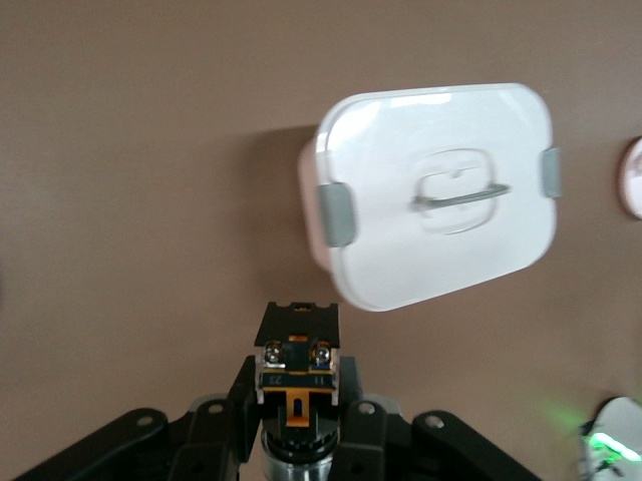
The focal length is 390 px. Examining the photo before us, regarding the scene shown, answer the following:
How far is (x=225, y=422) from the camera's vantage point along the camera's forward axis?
11.1 centimetres

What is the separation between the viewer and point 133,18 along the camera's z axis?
0.444 metres

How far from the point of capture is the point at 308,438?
12.6cm

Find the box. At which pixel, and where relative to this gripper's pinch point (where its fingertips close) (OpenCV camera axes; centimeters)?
(436,195), offset (14.0, -11.9, 28.2)

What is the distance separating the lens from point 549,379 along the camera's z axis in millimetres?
782

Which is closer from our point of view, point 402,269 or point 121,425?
point 121,425

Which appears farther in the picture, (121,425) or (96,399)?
(96,399)

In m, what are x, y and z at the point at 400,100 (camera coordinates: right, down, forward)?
(0.081, -0.154, 0.413)

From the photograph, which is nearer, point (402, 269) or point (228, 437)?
point (228, 437)

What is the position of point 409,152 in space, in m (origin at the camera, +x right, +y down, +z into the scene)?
(0.094, -0.101, 0.426)

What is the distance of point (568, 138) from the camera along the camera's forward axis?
733mm

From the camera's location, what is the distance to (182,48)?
466mm

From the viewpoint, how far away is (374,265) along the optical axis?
1.391ft

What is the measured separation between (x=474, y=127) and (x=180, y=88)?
14.06 inches

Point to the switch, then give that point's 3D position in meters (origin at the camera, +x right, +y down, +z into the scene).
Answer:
(297, 363), at (-0.008, 0.037, 0.122)

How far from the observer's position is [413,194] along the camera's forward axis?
1.425ft

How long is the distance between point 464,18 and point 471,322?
1.656 ft

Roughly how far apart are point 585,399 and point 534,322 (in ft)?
0.851

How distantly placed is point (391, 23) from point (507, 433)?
2.507ft
